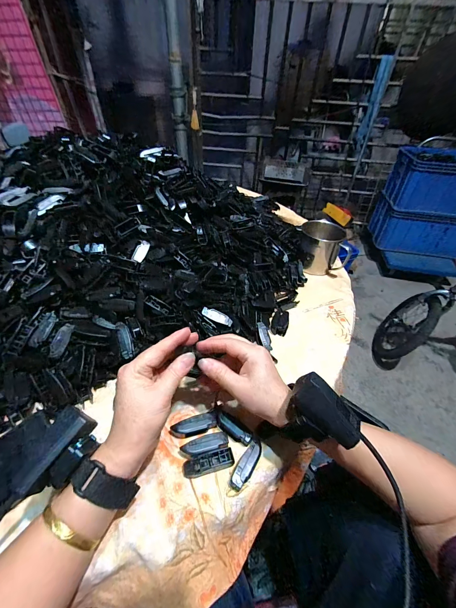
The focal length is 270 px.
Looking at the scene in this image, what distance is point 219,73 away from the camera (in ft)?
7.055

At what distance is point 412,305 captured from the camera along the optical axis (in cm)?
133.9

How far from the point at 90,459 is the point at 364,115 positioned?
2783 millimetres

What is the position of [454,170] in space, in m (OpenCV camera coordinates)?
(1.401, -0.822, 1.656)

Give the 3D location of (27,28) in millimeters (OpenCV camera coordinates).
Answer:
(-1302, -1790, 1739)

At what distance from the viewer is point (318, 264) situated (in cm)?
59.5

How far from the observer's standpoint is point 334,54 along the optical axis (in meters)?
1.956

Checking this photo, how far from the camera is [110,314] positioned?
389mm

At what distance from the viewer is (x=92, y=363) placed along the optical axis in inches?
14.24

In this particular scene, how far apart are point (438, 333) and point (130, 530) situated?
83.40 inches

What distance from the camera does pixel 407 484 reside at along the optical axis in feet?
0.924

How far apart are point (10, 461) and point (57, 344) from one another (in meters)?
0.135

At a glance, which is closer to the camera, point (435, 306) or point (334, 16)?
point (435, 306)

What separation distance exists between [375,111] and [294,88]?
65.4 centimetres

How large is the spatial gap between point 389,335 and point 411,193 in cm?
103.6

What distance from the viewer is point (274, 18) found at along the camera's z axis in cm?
183.9

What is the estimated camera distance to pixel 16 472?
0.280 meters

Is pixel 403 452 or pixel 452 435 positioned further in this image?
pixel 452 435

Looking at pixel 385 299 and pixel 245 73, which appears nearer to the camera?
pixel 385 299

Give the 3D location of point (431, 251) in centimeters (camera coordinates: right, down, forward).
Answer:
(155.0, -40.1, 203.9)

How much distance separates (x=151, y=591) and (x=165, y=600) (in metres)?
0.016

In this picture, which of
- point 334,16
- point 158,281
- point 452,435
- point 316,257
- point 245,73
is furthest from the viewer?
point 245,73

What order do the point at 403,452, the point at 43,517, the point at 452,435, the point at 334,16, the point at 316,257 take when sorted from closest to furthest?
the point at 43,517
the point at 403,452
the point at 316,257
the point at 452,435
the point at 334,16
